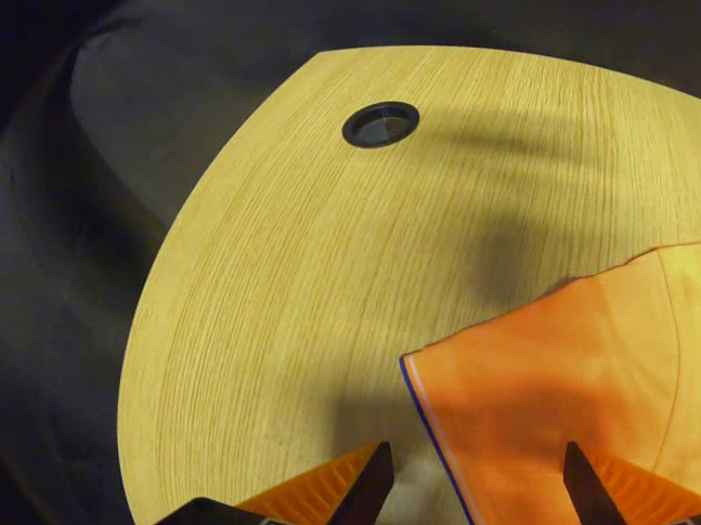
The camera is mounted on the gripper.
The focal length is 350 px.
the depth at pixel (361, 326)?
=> 0.181m
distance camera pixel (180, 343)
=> 0.225m
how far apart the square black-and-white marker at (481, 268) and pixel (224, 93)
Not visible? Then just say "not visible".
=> not visible
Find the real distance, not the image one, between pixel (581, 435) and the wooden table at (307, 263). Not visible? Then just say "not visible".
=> 0.185m
